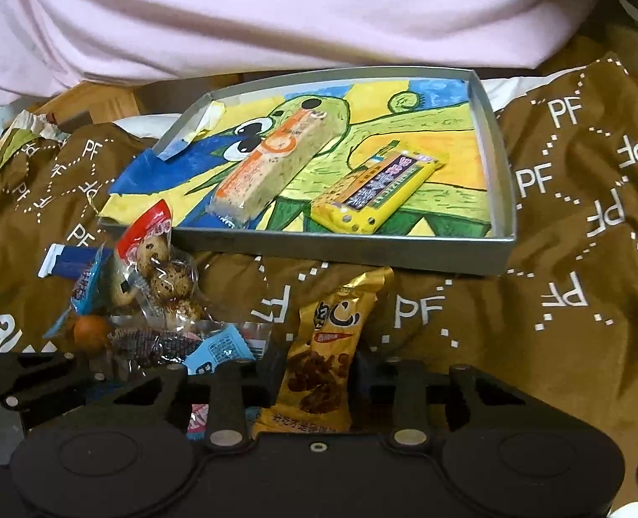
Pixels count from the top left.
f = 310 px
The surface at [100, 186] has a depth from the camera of 33.4 cm.
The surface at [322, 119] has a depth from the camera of 26.8 cm.
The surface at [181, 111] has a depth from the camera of 44.7 cm.
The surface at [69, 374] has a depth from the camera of 12.6 cm.
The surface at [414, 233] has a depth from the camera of 20.3 cm.
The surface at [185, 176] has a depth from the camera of 32.3 cm.
